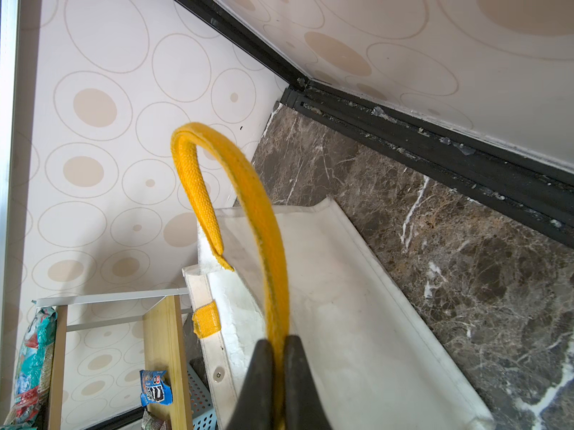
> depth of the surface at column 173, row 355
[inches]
17.8
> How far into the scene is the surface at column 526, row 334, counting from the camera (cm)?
25.5
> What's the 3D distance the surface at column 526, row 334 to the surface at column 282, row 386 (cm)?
31.4
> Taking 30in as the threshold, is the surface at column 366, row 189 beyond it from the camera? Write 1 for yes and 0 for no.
0
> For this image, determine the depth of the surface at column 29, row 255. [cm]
44.1
